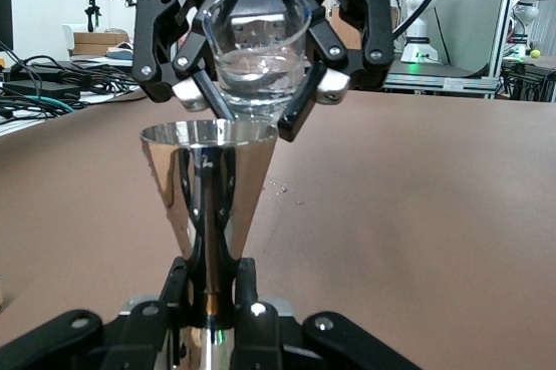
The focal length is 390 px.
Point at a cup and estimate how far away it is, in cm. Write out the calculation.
Location: (256, 24)
Opposite edges: (210, 47), (304, 57)
Apparent span = sqrt((304 - 210)^2 + (57 - 47)^2) = 95 px
True span: about 5.1 cm
Distance from the camera = focal length * true span / apparent span = 390 * 5.1 / 95 = 20.9 cm
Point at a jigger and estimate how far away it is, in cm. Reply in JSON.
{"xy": [209, 164], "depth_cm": 11.1}
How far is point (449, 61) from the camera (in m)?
2.206
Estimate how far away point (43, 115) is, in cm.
76.6
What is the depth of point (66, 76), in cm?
99.3
